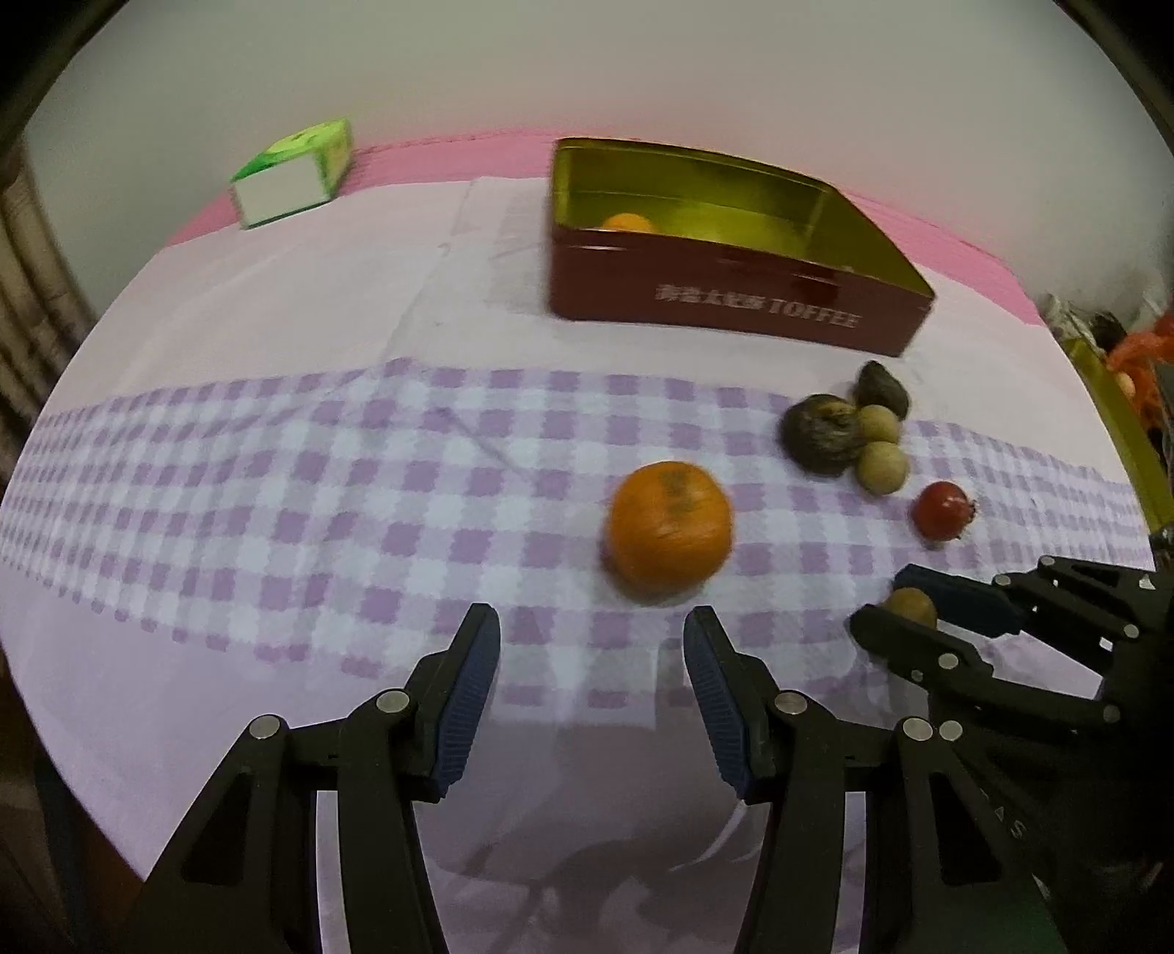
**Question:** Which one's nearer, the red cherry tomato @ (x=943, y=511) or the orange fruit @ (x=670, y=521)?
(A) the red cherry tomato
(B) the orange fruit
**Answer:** (B)

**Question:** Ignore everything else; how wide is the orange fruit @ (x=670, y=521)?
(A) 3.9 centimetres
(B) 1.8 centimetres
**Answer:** (A)

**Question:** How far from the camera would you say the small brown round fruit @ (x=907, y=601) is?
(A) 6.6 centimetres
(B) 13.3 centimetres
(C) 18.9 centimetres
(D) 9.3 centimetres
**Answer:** (B)

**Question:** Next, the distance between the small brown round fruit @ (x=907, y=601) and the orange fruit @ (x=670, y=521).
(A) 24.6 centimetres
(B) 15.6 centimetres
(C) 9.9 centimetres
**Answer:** (C)

